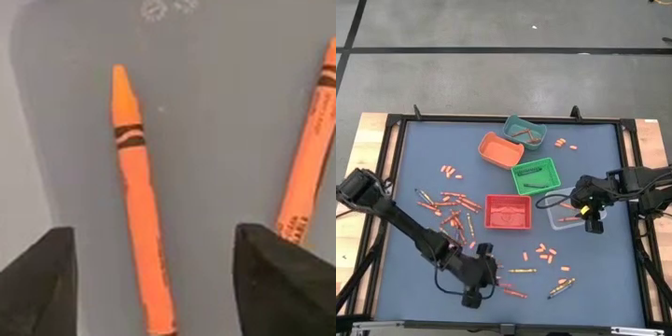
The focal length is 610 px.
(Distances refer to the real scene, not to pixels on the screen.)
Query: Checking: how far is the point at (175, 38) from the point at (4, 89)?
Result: ~5.3 centimeters
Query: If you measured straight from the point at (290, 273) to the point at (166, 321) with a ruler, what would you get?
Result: ~9.8 centimeters
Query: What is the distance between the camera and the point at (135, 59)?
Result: ~18.3 centimeters
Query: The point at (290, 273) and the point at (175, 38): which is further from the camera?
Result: the point at (175, 38)
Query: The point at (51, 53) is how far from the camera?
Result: ~18.2 centimeters
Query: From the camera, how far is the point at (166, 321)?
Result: ~17.8 centimeters
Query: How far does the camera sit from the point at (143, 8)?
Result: ~18.3 centimeters
